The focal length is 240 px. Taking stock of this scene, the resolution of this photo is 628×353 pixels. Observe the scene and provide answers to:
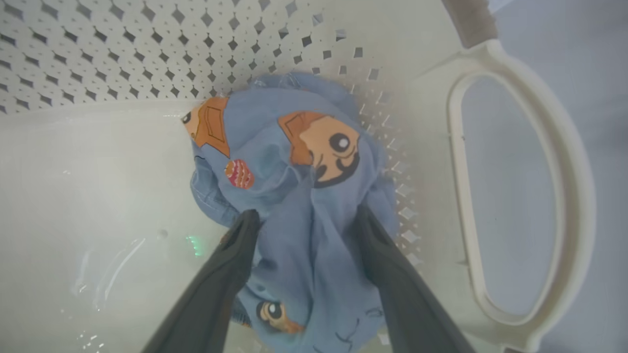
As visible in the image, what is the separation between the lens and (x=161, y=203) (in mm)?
234

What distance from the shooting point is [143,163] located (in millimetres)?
233

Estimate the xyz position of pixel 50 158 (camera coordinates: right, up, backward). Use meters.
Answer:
(-0.242, 0.013, -0.204)

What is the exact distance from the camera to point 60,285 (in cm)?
19.3

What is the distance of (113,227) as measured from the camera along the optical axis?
8.53 inches

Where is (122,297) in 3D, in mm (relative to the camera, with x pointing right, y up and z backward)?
(-172, -112, -205)

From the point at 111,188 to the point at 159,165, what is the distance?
47 mm

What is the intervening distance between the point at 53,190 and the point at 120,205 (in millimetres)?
57

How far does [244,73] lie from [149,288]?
212 mm

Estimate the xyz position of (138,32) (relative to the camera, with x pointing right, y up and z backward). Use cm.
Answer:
(-12.2, 9.8, -15.8)

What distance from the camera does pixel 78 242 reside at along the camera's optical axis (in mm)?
205

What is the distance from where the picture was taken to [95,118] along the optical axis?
21.9cm

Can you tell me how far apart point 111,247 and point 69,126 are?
4.72 inches

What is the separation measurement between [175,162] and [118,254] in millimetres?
99

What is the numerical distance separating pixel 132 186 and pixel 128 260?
0.070 meters

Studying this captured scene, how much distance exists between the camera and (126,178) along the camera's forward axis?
226 millimetres

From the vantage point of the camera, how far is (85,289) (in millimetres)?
199

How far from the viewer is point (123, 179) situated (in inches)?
8.87
